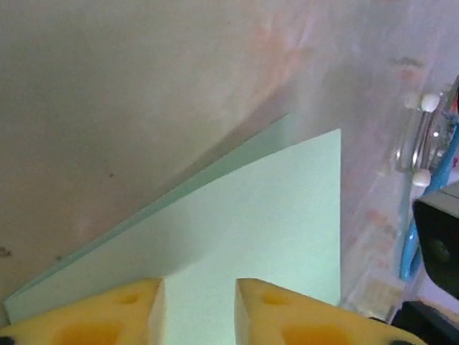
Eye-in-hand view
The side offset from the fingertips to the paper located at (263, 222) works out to 2.1 cm to the right.
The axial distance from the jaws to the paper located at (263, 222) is 3.4 cm.
